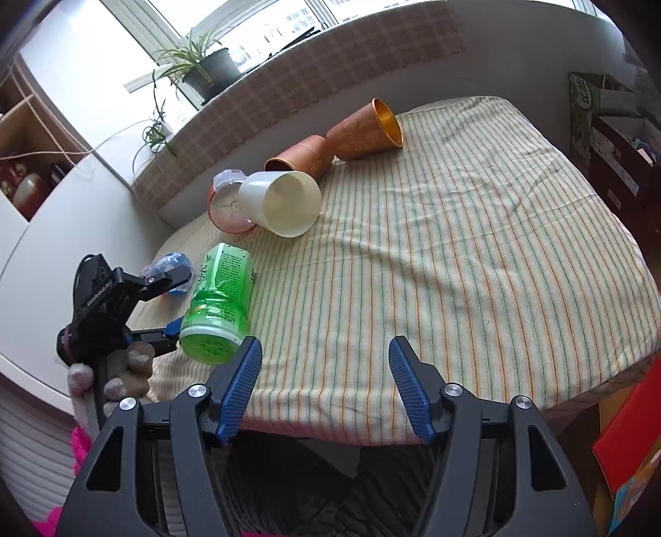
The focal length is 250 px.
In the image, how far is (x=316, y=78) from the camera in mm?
383

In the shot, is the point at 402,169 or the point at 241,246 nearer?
the point at 402,169

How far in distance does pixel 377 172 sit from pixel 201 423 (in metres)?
0.299

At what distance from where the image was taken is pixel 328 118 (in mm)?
452

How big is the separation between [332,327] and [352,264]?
6.0cm

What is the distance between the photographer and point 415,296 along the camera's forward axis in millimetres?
180

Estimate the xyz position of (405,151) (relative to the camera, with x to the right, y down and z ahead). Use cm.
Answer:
(10.0, -15.4, 28.2)

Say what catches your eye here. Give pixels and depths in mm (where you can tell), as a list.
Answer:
- potted plant (206,70)
- white cup (281,203): 269 mm

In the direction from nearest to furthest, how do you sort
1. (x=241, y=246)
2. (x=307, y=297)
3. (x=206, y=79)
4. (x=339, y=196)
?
1. (x=307, y=297)
2. (x=339, y=196)
3. (x=241, y=246)
4. (x=206, y=79)

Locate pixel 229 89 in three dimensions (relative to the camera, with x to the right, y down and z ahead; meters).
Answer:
(-0.201, -0.384, 0.397)

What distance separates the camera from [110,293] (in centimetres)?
14.9

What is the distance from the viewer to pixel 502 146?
206 millimetres

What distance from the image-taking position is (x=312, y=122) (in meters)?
0.462

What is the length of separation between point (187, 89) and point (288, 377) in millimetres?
1383

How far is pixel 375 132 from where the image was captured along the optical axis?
10.35 inches

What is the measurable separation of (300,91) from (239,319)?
445mm

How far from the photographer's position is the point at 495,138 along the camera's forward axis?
217mm

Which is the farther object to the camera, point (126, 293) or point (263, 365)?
point (263, 365)
